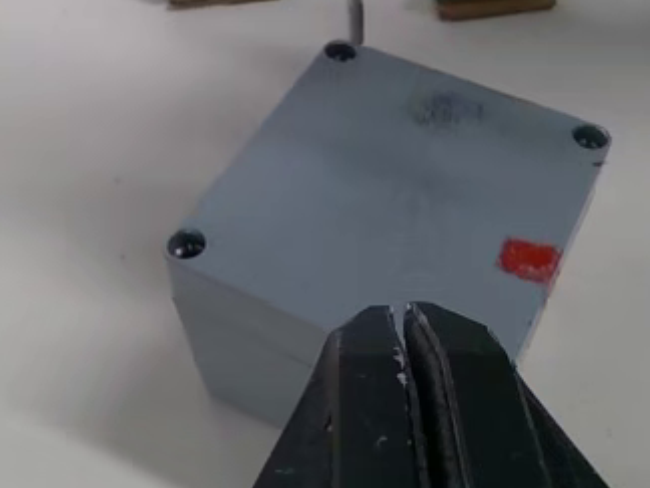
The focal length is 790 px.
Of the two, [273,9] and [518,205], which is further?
[273,9]

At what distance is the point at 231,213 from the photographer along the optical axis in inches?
6.48

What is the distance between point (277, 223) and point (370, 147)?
3.0 cm

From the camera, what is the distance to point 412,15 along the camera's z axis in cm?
29.2

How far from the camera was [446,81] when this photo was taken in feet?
0.610

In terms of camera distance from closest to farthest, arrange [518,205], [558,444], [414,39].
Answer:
[558,444] → [518,205] → [414,39]

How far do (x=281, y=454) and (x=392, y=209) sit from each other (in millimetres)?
102

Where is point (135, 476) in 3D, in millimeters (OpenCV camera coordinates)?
(-45, 56, 187)

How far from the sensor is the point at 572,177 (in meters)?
0.172

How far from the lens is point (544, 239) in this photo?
16.2cm

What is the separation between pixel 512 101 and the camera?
0.600ft

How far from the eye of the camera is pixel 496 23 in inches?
11.37

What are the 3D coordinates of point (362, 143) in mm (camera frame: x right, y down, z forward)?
(8, -22, 178)

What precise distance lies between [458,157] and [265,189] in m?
0.043

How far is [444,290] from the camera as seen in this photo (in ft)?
0.507

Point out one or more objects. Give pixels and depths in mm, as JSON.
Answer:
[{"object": "lid", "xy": [412, 183], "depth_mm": 172}]

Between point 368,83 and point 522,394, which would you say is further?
point 368,83
